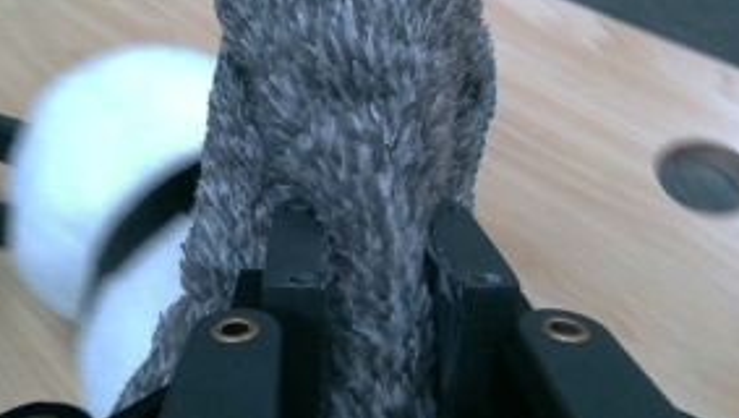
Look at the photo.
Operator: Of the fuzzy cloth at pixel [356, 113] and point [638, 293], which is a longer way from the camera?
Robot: My answer is point [638, 293].
